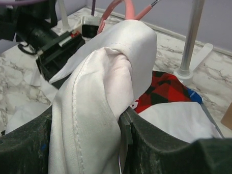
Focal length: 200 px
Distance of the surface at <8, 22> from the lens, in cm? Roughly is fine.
34 centimetres
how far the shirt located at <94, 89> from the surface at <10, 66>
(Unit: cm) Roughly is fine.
71 centimetres
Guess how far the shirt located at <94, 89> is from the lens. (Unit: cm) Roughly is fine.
10 centimetres
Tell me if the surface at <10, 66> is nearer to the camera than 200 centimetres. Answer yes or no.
Yes
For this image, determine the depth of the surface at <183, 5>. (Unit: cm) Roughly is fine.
73 centimetres
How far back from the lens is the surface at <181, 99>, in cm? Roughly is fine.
42 centimetres
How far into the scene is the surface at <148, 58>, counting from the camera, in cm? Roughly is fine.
17 centimetres
